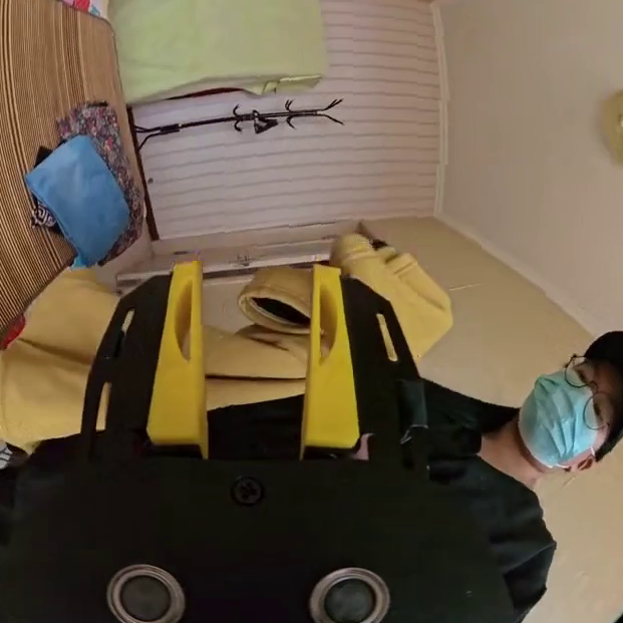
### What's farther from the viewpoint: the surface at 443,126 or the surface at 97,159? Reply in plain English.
Ranking the surface at 443,126 and the surface at 97,159 by depth, the farther comes out as the surface at 443,126.

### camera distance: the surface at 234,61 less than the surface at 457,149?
Yes

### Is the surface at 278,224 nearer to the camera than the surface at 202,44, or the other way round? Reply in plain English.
Between the surface at 202,44 and the surface at 278,224, the one closer to the camera is the surface at 202,44.

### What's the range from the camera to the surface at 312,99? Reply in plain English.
From the viewpoint of this photo, the surface at 312,99 is 2.27 meters away.

